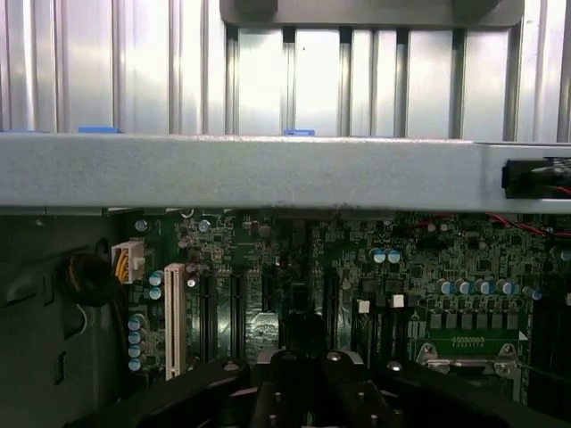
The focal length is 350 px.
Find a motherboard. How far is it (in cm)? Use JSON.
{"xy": [437, 290], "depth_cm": 23.5}
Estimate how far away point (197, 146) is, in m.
0.08
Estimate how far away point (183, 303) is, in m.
0.23
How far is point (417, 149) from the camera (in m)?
0.08
